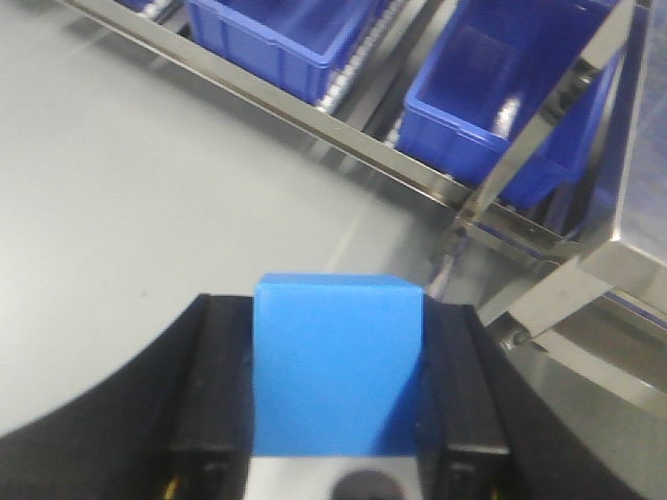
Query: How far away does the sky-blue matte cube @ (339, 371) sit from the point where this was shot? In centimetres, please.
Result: Its depth is about 11.1 cm.
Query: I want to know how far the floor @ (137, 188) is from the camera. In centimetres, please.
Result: Roughly 120.2 cm from the viewpoint.
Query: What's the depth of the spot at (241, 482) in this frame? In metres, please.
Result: About 0.089 m from the camera.
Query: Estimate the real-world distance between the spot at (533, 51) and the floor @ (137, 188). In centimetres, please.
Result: My estimate is 102.1 cm.
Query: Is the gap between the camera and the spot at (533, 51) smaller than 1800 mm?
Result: Yes.
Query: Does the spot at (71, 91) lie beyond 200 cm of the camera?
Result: No.
